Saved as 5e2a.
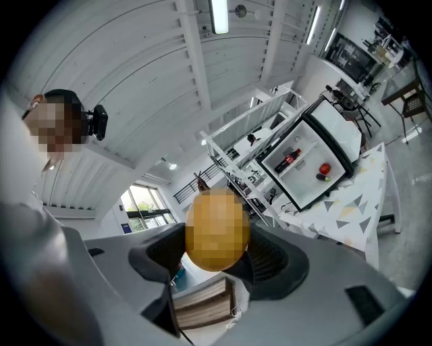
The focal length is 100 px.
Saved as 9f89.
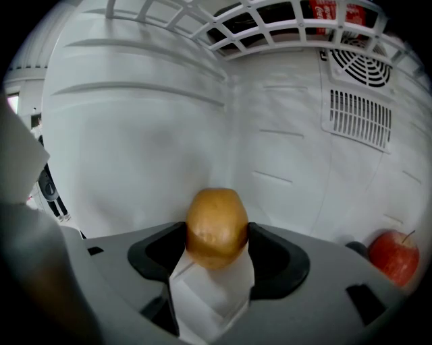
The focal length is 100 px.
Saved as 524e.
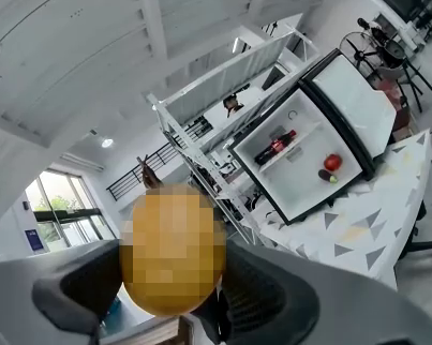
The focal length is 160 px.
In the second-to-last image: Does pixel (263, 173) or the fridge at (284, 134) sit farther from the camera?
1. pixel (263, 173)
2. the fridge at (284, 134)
1
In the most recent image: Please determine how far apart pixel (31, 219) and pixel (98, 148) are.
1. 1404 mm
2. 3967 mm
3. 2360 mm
2
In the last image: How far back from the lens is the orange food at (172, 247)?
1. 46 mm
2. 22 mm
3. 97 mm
3
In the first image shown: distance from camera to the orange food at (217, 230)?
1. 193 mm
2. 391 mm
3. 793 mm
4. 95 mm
4
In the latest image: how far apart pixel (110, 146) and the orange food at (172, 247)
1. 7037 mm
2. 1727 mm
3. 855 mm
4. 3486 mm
1
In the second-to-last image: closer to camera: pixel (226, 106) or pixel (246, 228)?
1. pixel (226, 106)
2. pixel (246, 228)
2
